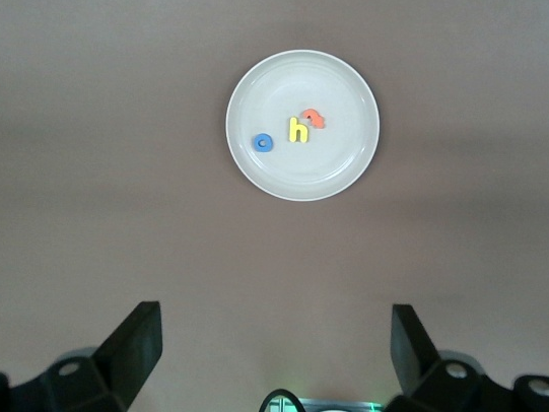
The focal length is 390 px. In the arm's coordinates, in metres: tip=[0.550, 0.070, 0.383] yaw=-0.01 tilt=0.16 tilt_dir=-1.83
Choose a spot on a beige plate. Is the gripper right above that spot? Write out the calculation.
Beige plate: pixel (319, 174)
Where the gripper would land: (306, 138)
Offset right in the image ≈ 0.018 m
Offset up in the image ≈ -0.051 m
Image right, in the arm's axes = (cos(yaw), sin(yaw)) = (cos(-0.01), sin(-0.01)) = (1.000, -0.010)
Image up, in the arm's axes = (-sin(yaw), cos(yaw)) = (0.010, 1.000)
Move = offset right × image right + offset up × image up = 0.018 × (1.000, -0.010) + (-0.051) × (0.010, 1.000) = (0.017, -0.051) m
New position = tip + move = (0.550, 0.070) + (0.017, -0.051) = (0.567, 0.019) m
Length of the move = √(0.017² + (-0.051)²) = 0.054 m
Lined up (within 0.02 m)? 0.054 ≥ 0.02, so no
